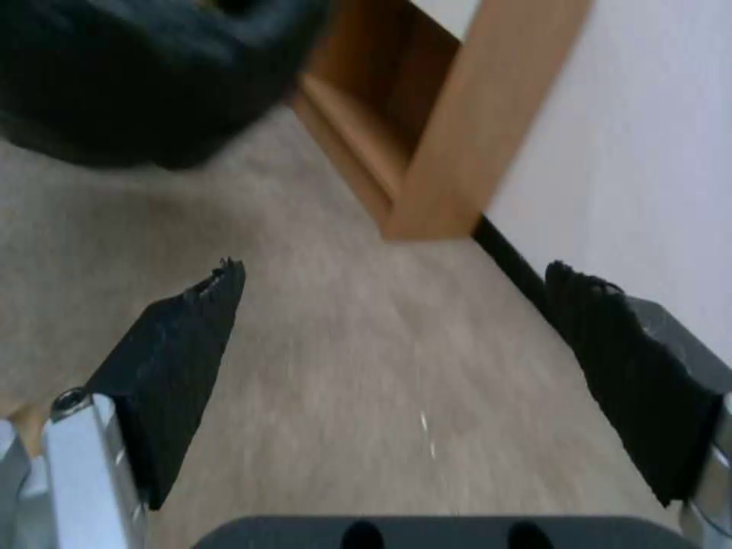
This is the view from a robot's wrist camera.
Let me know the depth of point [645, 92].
656 millimetres
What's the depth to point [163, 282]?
387 millimetres
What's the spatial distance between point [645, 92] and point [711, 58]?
85 millimetres
